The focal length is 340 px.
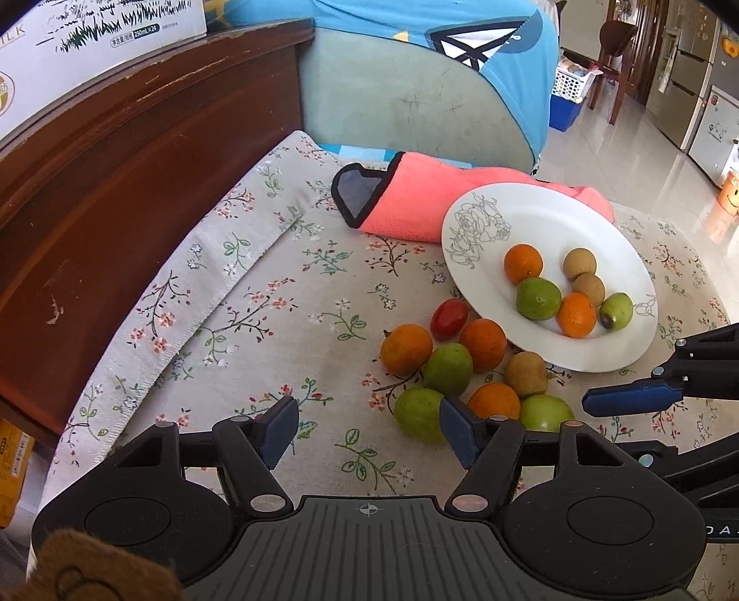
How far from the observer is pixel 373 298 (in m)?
0.244

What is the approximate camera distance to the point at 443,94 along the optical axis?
0.341 meters

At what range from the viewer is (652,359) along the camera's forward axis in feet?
0.687

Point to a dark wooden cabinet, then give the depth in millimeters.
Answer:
[116,185], 162 millimeters

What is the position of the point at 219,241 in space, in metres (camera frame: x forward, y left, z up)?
(0.249, 0.119, 0.061)

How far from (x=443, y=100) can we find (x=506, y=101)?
0.076 meters

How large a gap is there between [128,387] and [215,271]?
11.0 cm

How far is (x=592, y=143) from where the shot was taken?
1340mm

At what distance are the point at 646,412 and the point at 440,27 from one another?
0.400 m

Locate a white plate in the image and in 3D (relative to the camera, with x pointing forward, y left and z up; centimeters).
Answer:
(531, 217), at (29.1, -15.3, 9.7)

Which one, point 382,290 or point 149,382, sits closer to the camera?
point 149,382

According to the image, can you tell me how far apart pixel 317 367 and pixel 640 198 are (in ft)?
5.002

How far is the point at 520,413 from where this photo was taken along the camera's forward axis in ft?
0.572

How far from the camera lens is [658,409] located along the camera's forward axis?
0.128 metres

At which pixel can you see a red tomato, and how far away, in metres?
(448,318), 0.215 metres

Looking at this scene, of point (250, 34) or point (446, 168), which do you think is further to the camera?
point (446, 168)

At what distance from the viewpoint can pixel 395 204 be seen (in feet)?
0.922

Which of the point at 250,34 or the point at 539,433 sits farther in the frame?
the point at 250,34

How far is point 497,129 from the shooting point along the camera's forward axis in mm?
354

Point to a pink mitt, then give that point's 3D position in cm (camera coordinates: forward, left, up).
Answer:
[416, 204], at (28.7, -4.0, 10.0)

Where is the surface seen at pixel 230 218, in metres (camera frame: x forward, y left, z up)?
(0.258, 0.115, 0.083)
